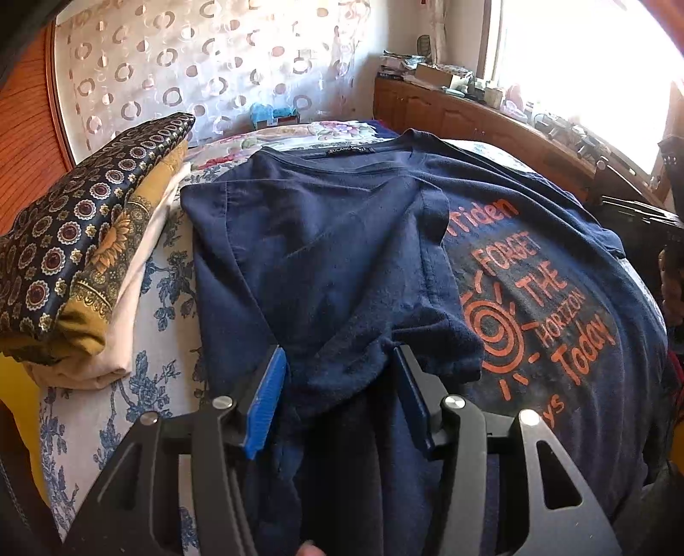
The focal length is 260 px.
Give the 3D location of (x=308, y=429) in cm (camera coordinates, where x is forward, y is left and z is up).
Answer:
(10.2, 1.4, -6.3)

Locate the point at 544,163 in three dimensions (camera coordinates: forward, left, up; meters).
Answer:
(0.883, -0.988, 0.585)

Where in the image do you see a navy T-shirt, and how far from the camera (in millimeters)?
(342,240), 158 millimeters

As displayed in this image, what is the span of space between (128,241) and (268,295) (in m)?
0.110

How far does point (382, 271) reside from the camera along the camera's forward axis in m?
0.140

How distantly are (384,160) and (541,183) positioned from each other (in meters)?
0.224

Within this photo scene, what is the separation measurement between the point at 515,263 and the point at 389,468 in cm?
17.8

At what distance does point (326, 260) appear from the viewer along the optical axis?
0.149 meters

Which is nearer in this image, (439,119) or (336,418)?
(336,418)

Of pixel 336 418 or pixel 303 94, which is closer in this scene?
pixel 336 418

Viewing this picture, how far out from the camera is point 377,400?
0.108 metres

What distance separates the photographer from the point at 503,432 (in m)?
0.061

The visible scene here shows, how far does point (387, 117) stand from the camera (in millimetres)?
1823

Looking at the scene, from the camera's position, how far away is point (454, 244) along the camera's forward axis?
188 mm

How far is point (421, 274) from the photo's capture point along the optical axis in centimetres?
15.3

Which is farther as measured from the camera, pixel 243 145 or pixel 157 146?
pixel 243 145

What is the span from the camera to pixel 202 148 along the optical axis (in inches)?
39.69

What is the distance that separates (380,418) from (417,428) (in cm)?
3.3
